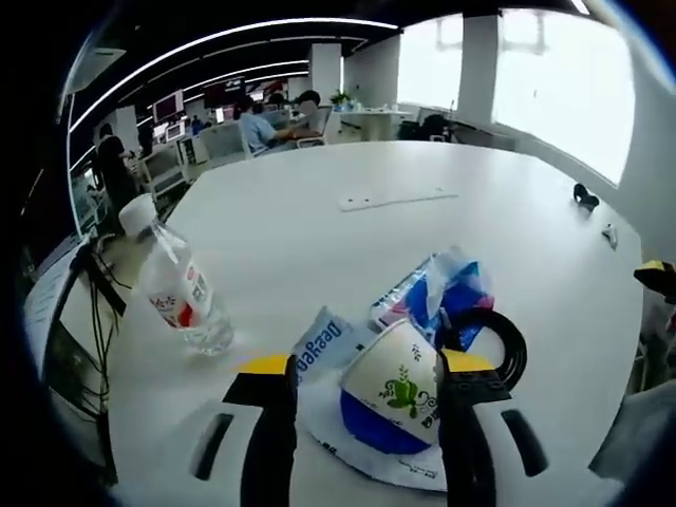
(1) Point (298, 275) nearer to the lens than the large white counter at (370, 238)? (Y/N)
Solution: Y
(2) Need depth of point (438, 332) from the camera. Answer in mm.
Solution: 193 mm
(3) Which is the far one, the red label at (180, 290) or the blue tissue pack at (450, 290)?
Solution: the blue tissue pack
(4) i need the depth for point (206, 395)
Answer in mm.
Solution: 158 mm
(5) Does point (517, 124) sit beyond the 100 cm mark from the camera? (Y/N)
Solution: Y
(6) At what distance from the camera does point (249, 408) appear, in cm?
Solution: 6.2 cm
